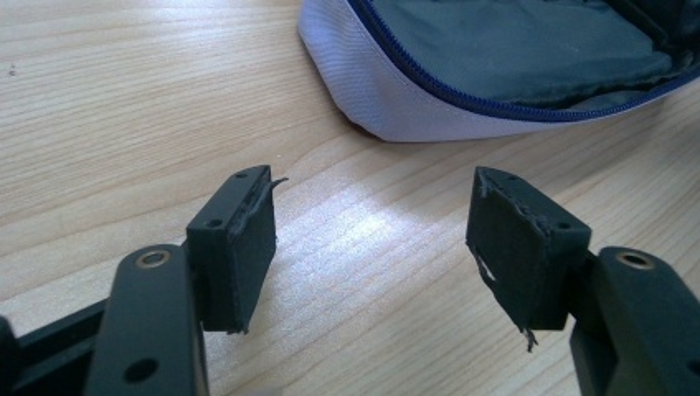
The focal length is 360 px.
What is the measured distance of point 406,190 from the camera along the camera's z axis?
0.476 feet

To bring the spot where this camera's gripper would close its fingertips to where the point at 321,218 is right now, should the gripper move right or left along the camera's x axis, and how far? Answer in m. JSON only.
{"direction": "left", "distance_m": 0.021}

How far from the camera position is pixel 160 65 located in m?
0.155

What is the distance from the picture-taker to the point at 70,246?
0.113 metres

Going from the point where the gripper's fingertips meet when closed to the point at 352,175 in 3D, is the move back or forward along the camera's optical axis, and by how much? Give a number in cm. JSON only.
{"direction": "forward", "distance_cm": 3.2}

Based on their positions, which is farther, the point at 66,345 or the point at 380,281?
the point at 380,281

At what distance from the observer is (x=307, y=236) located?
5.04 inches

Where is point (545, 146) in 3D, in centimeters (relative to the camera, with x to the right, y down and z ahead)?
(9.4, -2.5, 17.1)

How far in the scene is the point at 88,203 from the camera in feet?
0.395

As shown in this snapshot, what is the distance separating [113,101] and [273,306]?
0.105 meters

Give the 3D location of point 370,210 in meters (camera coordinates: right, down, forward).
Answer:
(0.008, 0.005, 0.138)

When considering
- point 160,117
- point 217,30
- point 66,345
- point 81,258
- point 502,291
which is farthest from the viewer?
point 217,30

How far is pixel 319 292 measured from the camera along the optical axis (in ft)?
0.390

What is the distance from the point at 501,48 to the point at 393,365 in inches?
6.62

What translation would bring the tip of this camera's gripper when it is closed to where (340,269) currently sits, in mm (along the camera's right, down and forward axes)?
(-13, 23, 13)

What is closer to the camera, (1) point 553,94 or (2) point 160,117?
(2) point 160,117

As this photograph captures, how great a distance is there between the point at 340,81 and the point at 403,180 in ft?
0.156

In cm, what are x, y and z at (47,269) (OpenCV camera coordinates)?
(-9.3, 2.2, 10.8)

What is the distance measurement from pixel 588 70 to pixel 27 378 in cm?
24.8

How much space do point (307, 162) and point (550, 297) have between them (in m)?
0.097

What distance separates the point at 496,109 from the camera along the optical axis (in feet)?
0.396

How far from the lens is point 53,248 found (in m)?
0.112

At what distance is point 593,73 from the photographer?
19.2 cm

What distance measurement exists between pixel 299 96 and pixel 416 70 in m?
0.063

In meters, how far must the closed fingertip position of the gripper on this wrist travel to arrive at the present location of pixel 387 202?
0.029

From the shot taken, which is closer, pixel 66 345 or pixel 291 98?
pixel 66 345

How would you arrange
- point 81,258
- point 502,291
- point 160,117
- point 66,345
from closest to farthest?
point 66,345 < point 502,291 < point 81,258 < point 160,117
